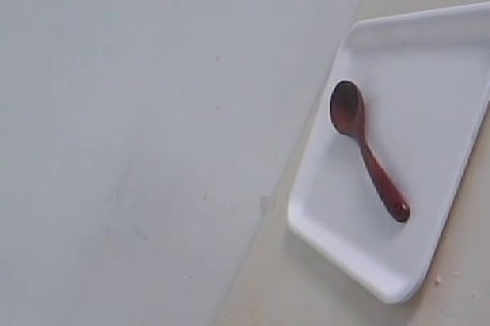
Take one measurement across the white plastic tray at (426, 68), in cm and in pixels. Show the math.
Physical size ≈ 19.8 cm
Edge pixels: (344, 269), (437, 10)
Size in pixels = √((437 - 344)² + (269 - 10)²) = 275 px
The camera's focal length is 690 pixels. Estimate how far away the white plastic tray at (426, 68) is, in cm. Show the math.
Distance from the camera = focal length × physical size / size in pixels = 690 × 19.8 / 275 = 49.7 cm
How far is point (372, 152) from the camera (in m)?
0.530
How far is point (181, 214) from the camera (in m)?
0.712
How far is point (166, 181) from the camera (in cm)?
69.1
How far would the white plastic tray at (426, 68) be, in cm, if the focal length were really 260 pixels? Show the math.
Distance from the camera = focal length × physical size / size in pixels = 260 × 19.8 / 275 = 18.7 cm
